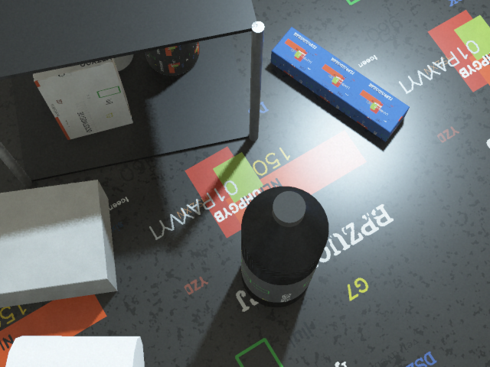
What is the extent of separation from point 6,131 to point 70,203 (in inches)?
7.27

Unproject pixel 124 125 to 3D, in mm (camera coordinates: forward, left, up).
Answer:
(1104, 160, 78)

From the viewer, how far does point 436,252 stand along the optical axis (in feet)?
3.488

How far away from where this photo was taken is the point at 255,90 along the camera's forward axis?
0.948 m

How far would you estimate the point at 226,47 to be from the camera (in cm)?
114.1

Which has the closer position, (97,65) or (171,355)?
(97,65)

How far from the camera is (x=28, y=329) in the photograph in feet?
3.387

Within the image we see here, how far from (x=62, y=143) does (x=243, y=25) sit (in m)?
0.384

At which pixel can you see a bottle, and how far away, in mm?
[282,245], 792 mm

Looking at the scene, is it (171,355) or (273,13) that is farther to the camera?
(273,13)

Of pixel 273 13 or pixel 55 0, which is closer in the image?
pixel 55 0

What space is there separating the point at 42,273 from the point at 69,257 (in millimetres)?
36

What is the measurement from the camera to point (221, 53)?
1.138 m

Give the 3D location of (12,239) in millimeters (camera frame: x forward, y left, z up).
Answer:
(981, 274, -66)

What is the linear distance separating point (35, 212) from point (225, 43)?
0.351 metres

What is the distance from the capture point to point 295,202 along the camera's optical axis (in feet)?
2.490

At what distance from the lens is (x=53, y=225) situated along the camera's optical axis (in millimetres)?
986

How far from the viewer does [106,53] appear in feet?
2.646
